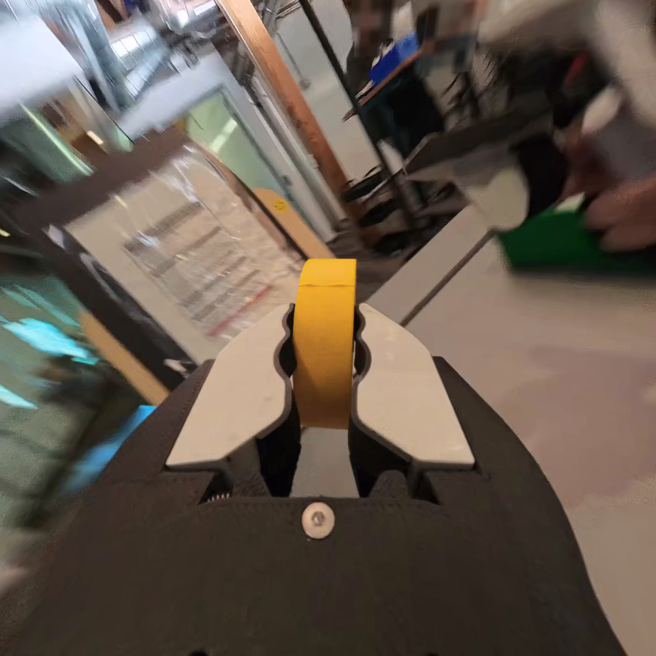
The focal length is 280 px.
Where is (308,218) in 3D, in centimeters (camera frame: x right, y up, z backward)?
(-28.9, 164.6, -416.9)

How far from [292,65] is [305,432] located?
573.4 centimetres

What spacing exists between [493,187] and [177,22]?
3.474 m

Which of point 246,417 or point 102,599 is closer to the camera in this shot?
point 102,599

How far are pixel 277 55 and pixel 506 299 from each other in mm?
3134

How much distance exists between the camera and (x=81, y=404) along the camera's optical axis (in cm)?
447.7

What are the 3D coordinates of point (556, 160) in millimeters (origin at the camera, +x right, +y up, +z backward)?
(126, 92, -153)

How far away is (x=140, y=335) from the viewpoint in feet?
1.248

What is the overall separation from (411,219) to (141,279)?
1973 millimetres

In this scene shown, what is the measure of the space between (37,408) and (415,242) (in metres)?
5.542

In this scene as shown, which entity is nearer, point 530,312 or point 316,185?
point 530,312

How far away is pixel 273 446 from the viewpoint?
0.069 metres

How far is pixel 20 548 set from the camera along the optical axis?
7.619ft

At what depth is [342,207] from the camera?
299.9 centimetres

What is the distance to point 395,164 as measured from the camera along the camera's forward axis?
10.851 feet

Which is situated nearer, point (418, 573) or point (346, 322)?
point (418, 573)

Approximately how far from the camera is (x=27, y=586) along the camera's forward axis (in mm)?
1873

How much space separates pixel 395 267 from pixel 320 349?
248.1 centimetres

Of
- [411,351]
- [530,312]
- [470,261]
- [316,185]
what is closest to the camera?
[411,351]

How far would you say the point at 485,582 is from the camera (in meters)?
0.043

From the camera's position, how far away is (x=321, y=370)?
0.376 ft

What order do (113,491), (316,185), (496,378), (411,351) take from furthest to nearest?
(316,185) > (496,378) > (411,351) > (113,491)

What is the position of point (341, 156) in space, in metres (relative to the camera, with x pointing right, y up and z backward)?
(0.233, 3.002, -4.876)
